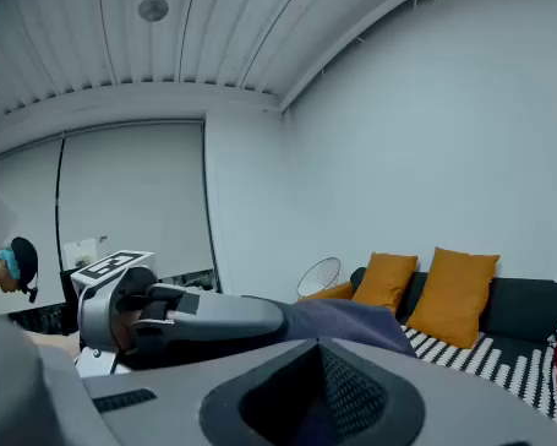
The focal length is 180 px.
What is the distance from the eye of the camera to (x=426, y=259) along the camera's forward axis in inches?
38.05

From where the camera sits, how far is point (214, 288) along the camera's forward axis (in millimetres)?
2116

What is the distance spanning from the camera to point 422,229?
3.274 ft

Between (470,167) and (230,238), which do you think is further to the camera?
(230,238)

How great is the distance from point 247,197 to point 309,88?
1511 millimetres

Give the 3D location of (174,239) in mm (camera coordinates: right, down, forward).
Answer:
(-1167, 160, 2014)

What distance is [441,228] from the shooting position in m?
0.882

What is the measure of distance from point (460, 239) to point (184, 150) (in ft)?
9.048

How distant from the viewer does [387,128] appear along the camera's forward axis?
47.42 inches

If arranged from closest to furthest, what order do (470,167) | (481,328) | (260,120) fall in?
1. (481,328)
2. (470,167)
3. (260,120)

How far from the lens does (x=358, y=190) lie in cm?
149.7

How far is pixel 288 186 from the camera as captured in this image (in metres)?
2.353

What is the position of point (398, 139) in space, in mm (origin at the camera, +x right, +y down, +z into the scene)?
(841, -647, 1133)

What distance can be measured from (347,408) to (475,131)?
138.1 cm

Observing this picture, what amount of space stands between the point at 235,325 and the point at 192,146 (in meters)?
2.511

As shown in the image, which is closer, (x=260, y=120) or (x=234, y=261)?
(x=234, y=261)

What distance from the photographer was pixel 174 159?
2091 millimetres

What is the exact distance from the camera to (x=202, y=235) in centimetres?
212.5

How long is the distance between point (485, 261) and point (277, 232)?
1977mm

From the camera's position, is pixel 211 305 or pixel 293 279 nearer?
pixel 211 305

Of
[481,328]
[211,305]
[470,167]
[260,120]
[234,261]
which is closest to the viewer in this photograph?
[211,305]

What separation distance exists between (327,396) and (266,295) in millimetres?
2161

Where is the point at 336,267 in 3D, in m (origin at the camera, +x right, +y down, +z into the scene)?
(0.577, 0.452, 1.771)
